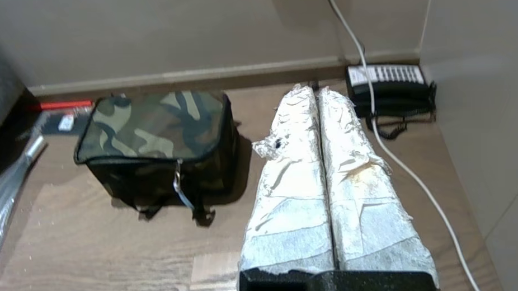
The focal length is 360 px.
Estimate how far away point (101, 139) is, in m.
0.769
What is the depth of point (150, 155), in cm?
73.5
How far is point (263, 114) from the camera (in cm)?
100.7
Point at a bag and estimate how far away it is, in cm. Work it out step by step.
Pixel: (155, 148)
Edge pixels: (75, 148), (236, 158)
Size in the image = sqrt((236 - 75)**2 + (158 - 148)**2) = 161 px
Physical size ~ 34.0 cm
Depth = focal length * physical size / size in the image = 360 * 34.0 / 161 = 76.0 cm
